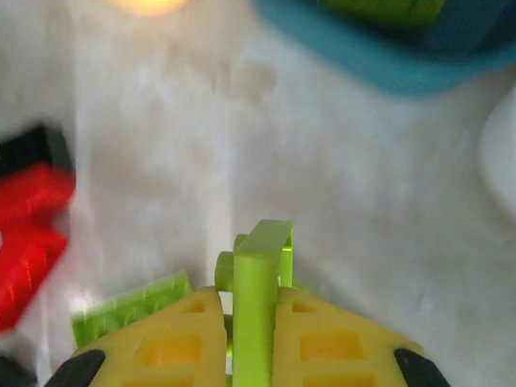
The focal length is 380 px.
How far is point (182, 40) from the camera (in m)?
0.243
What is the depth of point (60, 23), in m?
0.261
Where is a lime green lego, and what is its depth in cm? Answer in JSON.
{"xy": [126, 307], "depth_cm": 19.9}
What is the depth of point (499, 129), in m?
0.165
